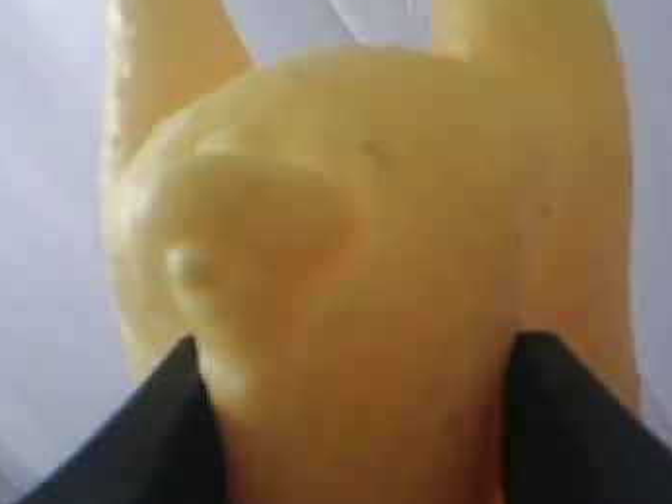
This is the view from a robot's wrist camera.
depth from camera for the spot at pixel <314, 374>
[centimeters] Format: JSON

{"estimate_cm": 9.9}

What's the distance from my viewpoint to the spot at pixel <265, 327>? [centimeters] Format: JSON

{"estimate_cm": 10.0}

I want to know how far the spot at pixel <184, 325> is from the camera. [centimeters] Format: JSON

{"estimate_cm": 10.9}

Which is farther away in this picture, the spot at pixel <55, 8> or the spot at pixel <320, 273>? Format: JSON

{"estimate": "spot at pixel <55, 8>"}

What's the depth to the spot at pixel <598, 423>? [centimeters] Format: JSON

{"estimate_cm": 9.3}

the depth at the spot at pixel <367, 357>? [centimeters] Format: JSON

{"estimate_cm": 9.9}

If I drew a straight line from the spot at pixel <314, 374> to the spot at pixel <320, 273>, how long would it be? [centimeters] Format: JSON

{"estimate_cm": 1.0}

